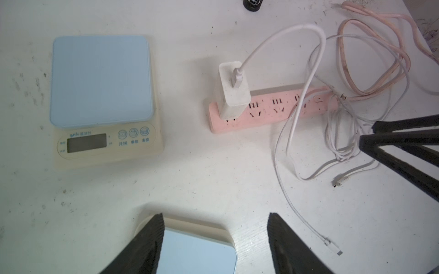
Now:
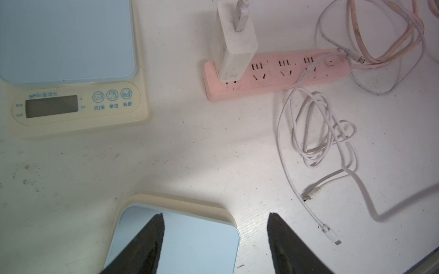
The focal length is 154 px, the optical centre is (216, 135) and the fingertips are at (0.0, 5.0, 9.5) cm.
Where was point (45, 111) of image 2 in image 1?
[82, 147]
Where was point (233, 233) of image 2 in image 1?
[231, 253]
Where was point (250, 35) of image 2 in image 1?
[244, 90]
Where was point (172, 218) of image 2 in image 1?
[178, 237]
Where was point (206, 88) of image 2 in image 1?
[210, 123]
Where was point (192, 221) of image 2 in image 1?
[195, 240]
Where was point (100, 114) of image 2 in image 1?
[124, 148]
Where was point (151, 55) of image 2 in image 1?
[164, 95]
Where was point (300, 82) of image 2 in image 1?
[291, 117]
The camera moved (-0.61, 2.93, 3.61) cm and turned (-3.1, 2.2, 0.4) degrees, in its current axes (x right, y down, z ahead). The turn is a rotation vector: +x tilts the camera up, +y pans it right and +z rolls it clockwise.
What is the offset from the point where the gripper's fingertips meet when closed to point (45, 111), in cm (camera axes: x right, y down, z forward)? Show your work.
In image 1: (82, 147)
Lens distortion: small, but non-square pixels can throw off triangulation
Estimated depth ≈ 16.3 cm
Right of the camera ≈ -18.2 cm
Down from the camera ≈ -2.3 cm
Offset = (right, down, depth) - fingertips = (-18.2, -2.3, 16.3) - (0.0, 5.0, 9.5) = (-18.2, -7.3, 6.8) cm
Would the fingertips close on that exact spot? no
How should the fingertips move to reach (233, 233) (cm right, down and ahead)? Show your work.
In image 1: (231, 253)
Lens distortion: small
Corrected for the turn = (231, 253) rotated by (3.1, -2.2, -0.4) degrees = (225, 240)
Parallax in x = 225 - 233 = -8 px, too small to triangulate
Estimated depth ≈ 16.5 cm
Right of the camera ≈ 1.7 cm
Down from the camera ≈ 9.9 cm
Offset = (right, down, depth) - fingertips = (1.7, 9.9, 16.5) - (0.0, 5.0, 9.5) = (1.7, 4.9, 7.0) cm
Would the fingertips close on that exact spot? no
